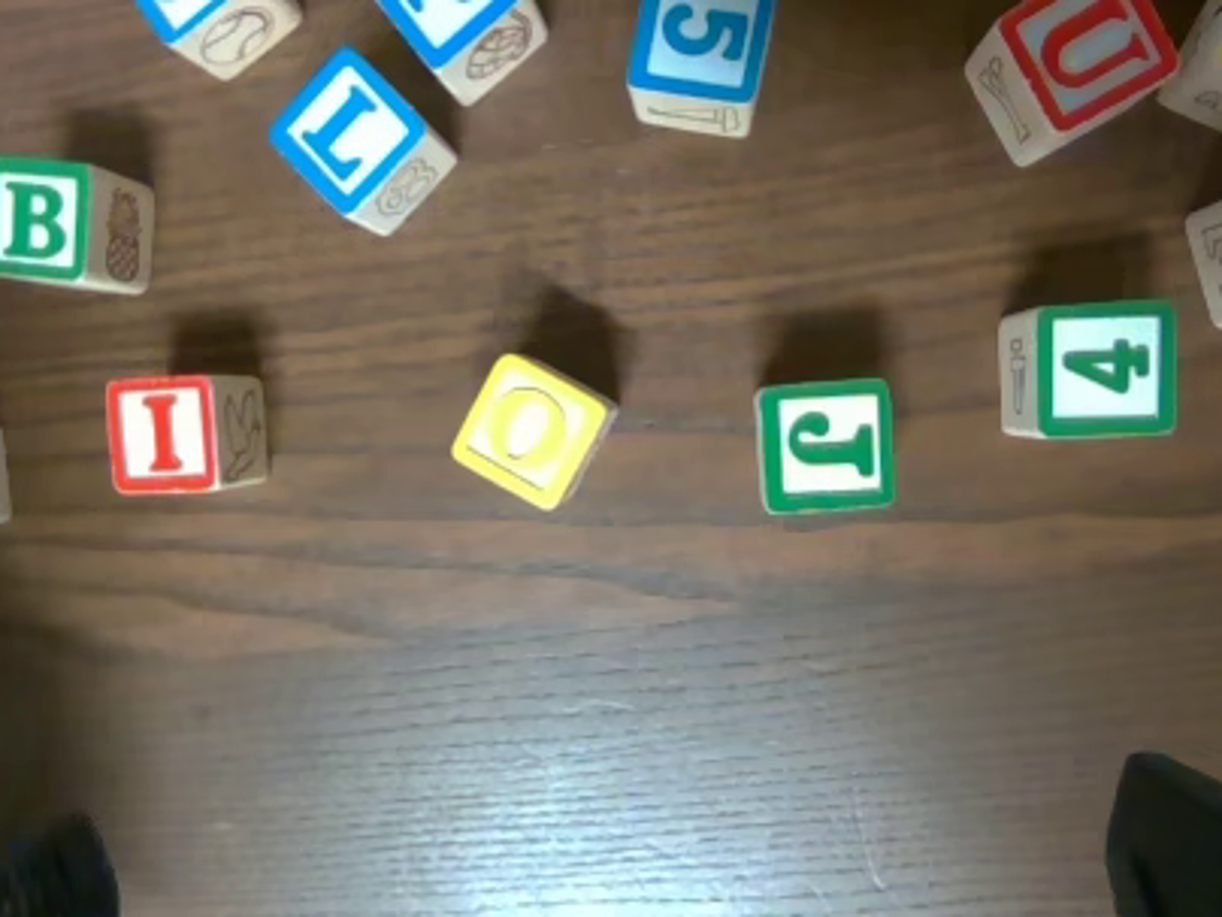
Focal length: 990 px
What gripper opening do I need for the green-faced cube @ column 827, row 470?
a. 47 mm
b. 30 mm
b
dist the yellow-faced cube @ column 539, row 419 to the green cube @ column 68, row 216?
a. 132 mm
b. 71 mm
a
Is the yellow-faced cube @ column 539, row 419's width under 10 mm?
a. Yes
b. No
b
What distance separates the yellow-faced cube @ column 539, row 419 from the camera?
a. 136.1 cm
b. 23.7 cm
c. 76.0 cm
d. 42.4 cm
b
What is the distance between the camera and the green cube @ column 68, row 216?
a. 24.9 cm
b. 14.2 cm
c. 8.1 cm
a
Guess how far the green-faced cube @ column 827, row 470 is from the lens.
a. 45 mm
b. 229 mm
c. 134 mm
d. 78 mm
b
